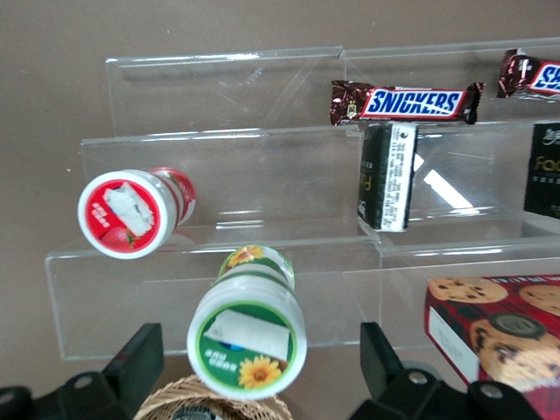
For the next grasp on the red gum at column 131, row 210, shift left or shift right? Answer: left
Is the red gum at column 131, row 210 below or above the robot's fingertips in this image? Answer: above
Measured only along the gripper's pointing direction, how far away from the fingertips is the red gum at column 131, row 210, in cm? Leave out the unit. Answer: 5.2
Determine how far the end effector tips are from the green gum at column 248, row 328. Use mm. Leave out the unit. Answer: 9
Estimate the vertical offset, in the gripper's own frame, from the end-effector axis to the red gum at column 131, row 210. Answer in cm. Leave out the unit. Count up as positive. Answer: 4.7
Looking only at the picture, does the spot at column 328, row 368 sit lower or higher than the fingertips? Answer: lower
